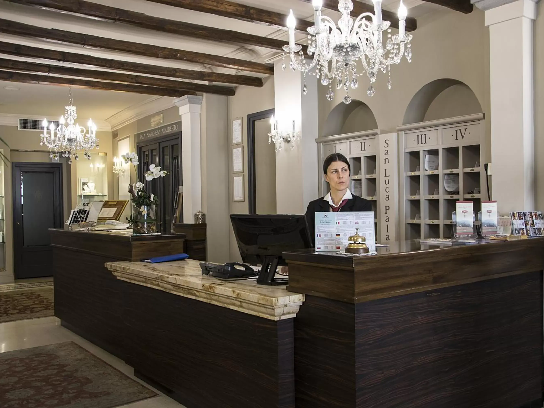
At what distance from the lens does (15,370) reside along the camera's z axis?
4.56 metres

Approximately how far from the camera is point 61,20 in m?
5.57

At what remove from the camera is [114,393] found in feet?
13.0

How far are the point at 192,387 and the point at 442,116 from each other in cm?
374

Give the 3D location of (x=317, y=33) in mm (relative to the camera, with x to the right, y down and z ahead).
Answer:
(308, -1149, 3487)

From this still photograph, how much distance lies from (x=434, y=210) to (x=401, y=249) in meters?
2.56

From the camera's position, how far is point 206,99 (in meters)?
7.99

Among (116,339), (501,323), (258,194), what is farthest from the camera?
(258,194)

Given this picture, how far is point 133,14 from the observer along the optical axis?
15.8 ft

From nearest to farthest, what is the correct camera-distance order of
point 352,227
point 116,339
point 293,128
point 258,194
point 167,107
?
point 352,227
point 116,339
point 293,128
point 258,194
point 167,107

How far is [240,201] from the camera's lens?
7959mm

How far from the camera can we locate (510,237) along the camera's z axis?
3.59 metres

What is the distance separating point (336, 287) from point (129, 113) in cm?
899

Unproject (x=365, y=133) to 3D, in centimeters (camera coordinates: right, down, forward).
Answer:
(104, -79, 580)

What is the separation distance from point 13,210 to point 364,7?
29.6 feet

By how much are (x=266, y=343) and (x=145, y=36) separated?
4.64 meters

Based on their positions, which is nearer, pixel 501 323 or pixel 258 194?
pixel 501 323

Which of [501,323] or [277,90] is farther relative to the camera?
[277,90]

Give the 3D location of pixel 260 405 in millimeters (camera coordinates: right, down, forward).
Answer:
(-62, 1102, 2828)

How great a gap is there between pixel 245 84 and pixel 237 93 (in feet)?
2.08

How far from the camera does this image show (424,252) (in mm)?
2809

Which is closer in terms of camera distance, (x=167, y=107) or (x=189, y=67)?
(x=189, y=67)

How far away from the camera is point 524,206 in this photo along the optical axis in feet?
12.5
